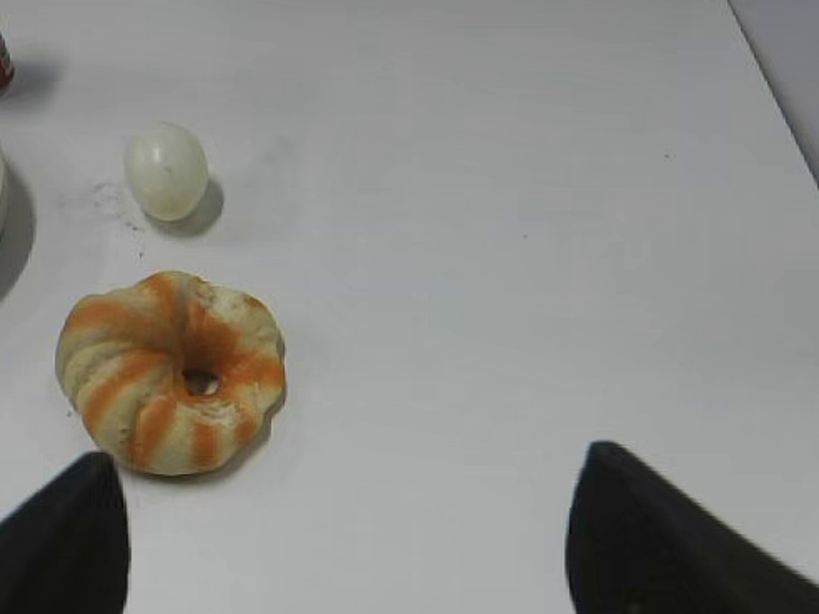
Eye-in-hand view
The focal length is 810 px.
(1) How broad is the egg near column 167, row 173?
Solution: About 4.5 cm, judging by the image.
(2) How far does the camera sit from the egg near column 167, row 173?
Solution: Looks like 45.7 cm.
